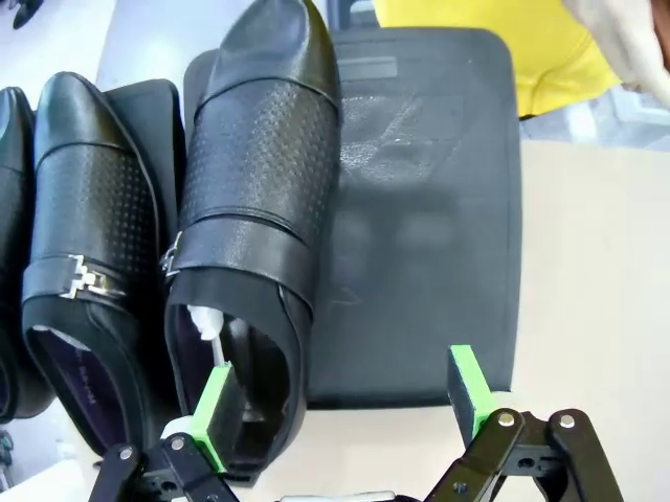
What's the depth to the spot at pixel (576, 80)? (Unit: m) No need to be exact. 0.36 metres
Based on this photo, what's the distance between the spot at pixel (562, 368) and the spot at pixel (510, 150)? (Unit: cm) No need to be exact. 21 centimetres
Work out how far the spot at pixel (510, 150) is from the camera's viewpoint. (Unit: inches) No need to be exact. 8 inches
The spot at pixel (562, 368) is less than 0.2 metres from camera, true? nope
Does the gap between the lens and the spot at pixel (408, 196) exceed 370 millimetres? nope
